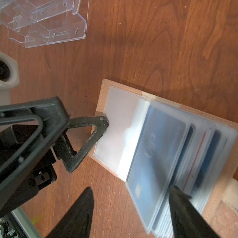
Input: How far is the credit cards at <158, 149> displaced sideways from the gripper fingers (meters)? Use signs: + is left.
Output: -0.022
Input: How far is the card holder at <121, 116> displaced sideways from the gripper fingers (meters)? Positive means left.
Output: +0.015
Input: In the wrist cam view, is the credit cards at <158, 149> up or down from where the gripper points, and by how much (meters)? Use signs: + is down.
Output: -0.012
Input: Where does the card holder at <121, 116> lie vertically with respect to the gripper's line of approach, according to the wrist camera (meters)? Count down as positive.
Output: -0.015
Input: if the hand moves 0.01 metres straight ahead, does it still fall short of the credit cards at <158, 149>
Answer yes or no.
Output: yes
Input: How far in the gripper's pointing direction does the card holder at <121, 116> lie beyond the fingertips (meters)?
Output: 0.087
